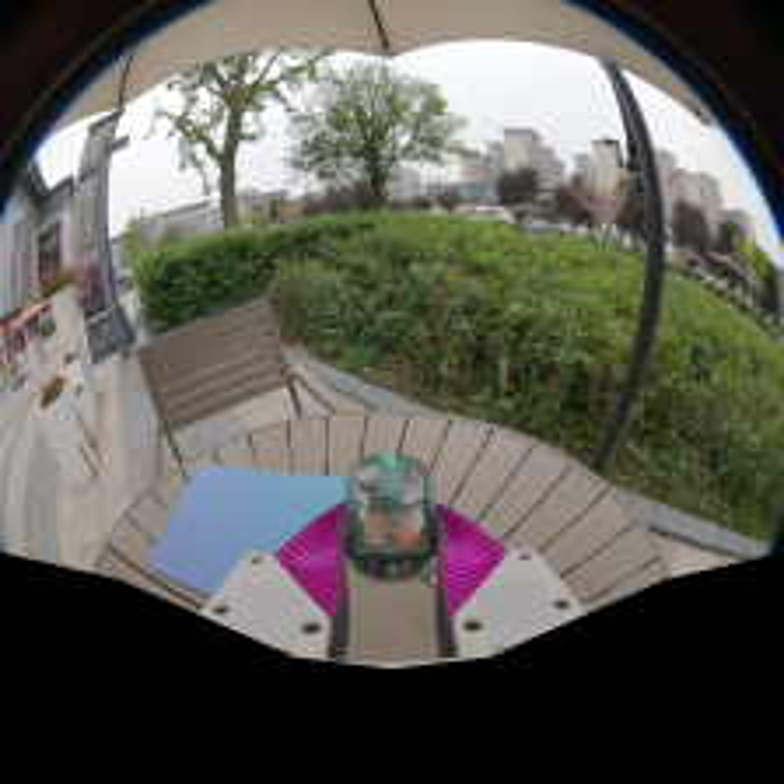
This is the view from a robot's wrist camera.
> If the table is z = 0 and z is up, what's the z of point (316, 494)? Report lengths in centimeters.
0.0 centimeters
